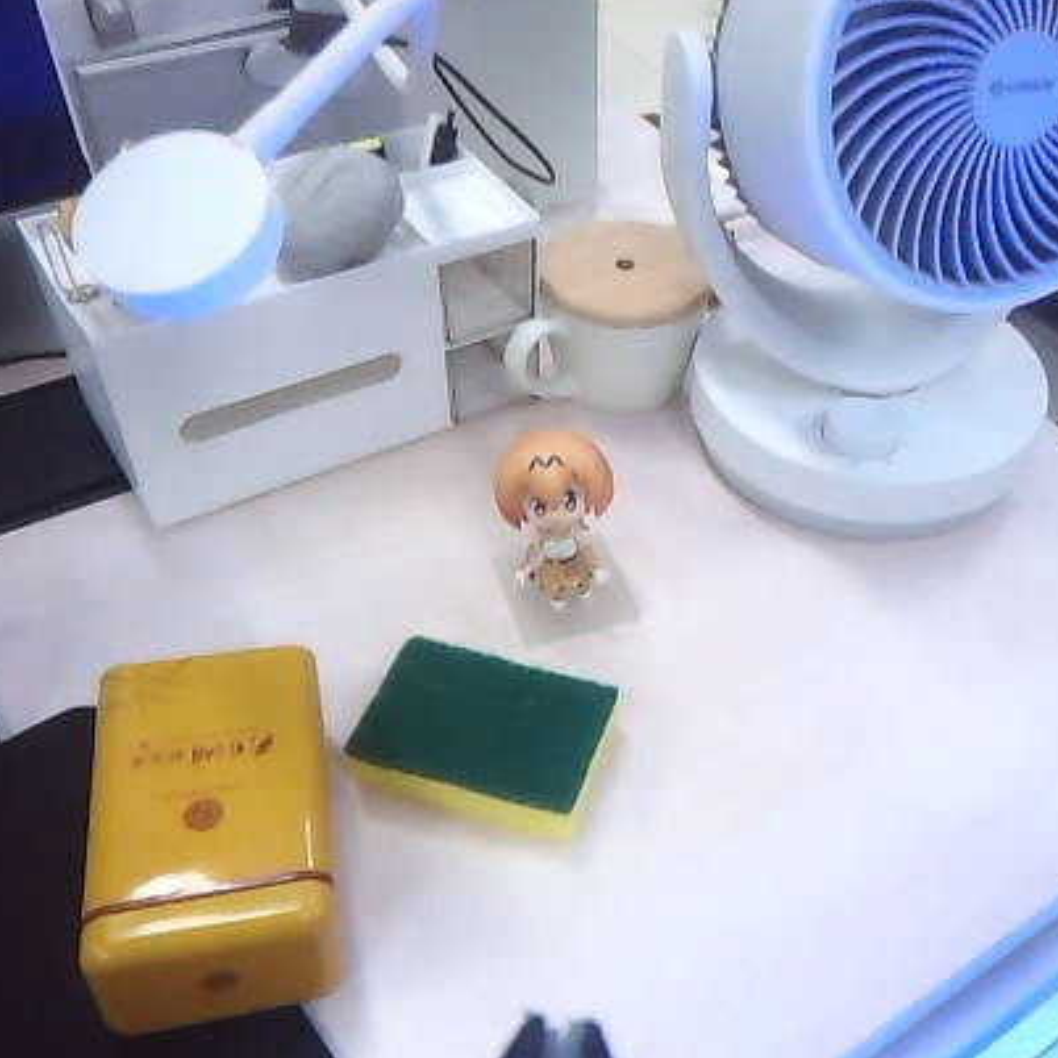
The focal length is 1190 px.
need width of the sponge
[centimeters]
Answer: 7.3 cm
Report the longest visible dimension of the sponge. [centimeters]
Answer: 10.6 cm
Where along the depth axis is the sponge, counting from the camera? [centimeters]
Answer: 52.2 cm
